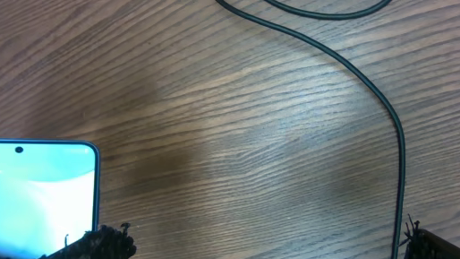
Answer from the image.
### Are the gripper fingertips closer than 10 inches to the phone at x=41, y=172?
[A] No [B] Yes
[B] Yes

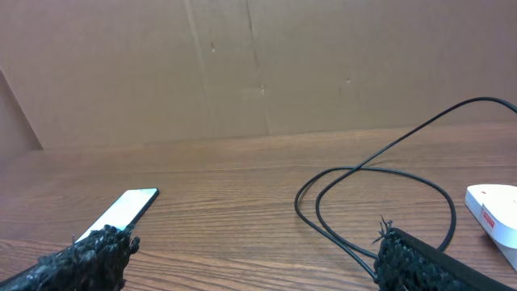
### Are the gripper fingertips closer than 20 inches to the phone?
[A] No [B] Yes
[B] Yes

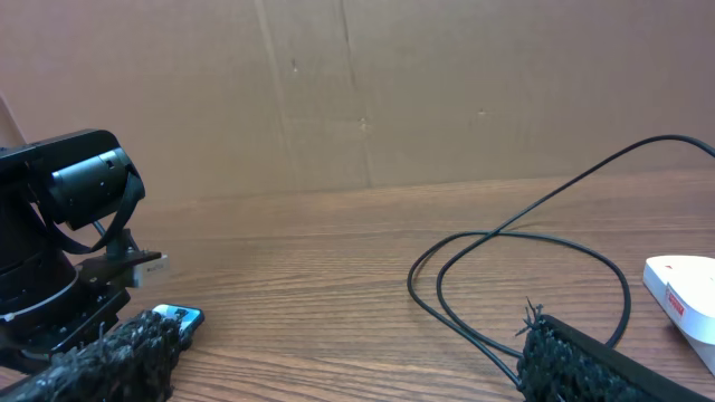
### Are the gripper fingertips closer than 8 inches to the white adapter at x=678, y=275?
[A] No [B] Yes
[A] No

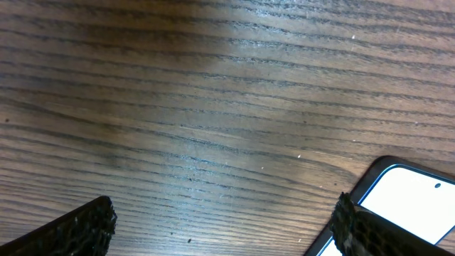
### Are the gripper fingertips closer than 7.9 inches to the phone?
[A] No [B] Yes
[B] Yes

